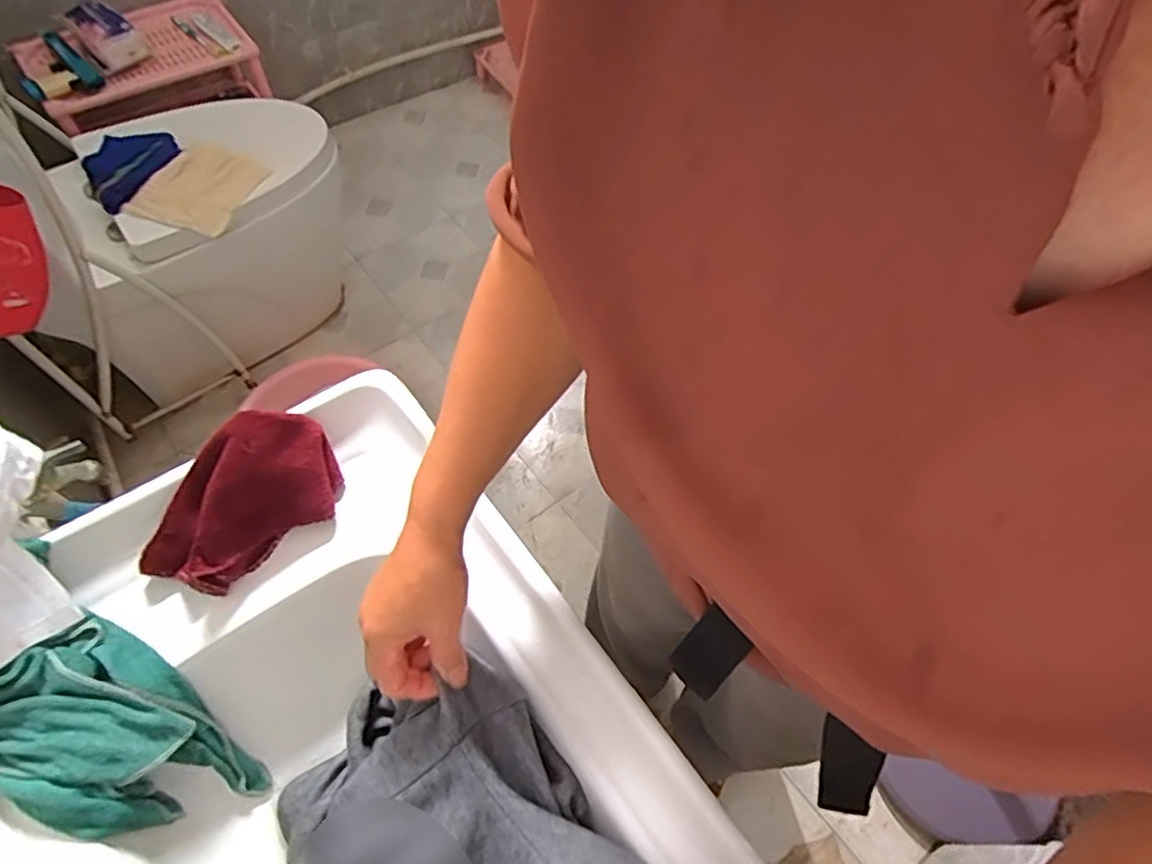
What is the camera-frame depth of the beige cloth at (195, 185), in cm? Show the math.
Opposite edges: (122, 212), (268, 170)
Physical size parallel to the image plane ~ 29.5 cm
Apparent size = sqrt((268 - 122)**2 + (212 - 170)**2) = 152 px
Focal length ~ 650 px
Depth = focal length * physical size / apparent size = 650 * 29.5 / 152 = 126.2 cm
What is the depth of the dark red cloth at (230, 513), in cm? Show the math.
Opposite edges: (304, 414), (200, 593)
Physical size parallel to the image plane ~ 17.0 cm
Apparent size = sqrt((304 - 200)**2 + (593 - 414)**2) = 207 px
Depth = focal length * physical size / apparent size = 650 * 17.0 / 207 = 53.4 cm
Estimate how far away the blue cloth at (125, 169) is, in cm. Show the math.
Opposite edges: (95, 201), (166, 132)
Physical size parallel to the image plane ~ 19.3 cm
Apparent size = sqrt((166 - 95)**2 + (201 - 132)**2) = 99 px
Depth = focal length * physical size / apparent size = 650 * 19.3 / 99 = 126.7 cm
